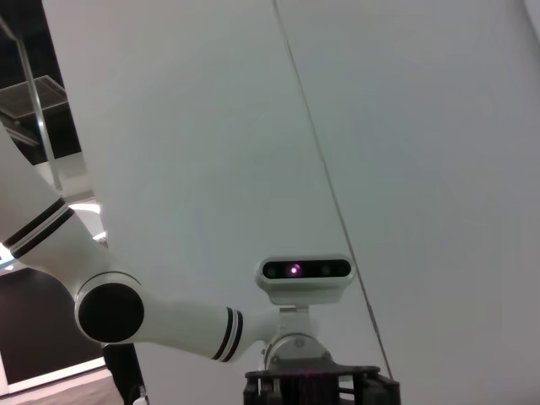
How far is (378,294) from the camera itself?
0.82 meters

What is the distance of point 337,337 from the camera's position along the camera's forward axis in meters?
0.83

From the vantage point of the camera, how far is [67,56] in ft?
2.92

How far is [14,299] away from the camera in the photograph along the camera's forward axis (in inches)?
145.46

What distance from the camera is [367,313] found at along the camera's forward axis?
2.717 ft

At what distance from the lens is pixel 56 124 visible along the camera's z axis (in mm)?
4307

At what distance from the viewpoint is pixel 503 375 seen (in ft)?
2.62

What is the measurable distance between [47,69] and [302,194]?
339.9 cm

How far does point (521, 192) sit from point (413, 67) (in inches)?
10.16

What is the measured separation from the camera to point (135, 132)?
87.6cm

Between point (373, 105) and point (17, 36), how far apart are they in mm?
3111

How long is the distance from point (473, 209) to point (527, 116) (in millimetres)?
165

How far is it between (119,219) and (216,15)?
0.38m

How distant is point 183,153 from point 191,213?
4.04 inches

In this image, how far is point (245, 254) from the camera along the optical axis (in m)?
0.85

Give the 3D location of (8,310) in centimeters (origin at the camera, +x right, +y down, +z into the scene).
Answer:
(-191.8, 76.1, 369.6)

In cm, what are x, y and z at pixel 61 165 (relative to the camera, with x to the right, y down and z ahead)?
(-183.7, -32.6, 440.8)

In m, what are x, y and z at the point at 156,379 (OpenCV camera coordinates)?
(-0.190, 0.280, 0.822)
